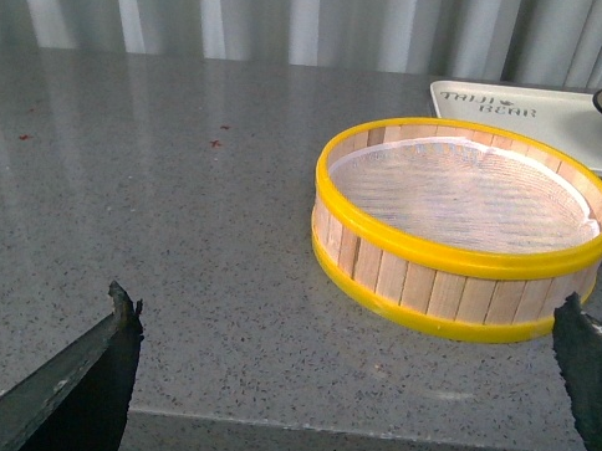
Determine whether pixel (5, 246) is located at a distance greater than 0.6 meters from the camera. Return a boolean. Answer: false
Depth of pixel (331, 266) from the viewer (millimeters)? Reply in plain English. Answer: Measured from the camera, pixel (331, 266) is 359 millimeters away.
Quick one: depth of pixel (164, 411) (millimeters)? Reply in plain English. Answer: In this image, the depth of pixel (164, 411) is roughly 268 millimeters.
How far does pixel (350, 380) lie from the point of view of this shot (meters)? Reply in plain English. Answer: Pixel (350, 380) has a depth from the camera of 0.291 meters.
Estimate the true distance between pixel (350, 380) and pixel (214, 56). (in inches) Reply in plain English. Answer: A straight line from pixel (350, 380) to pixel (214, 56) would be 26.8 inches long.
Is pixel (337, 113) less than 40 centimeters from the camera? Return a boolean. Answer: false
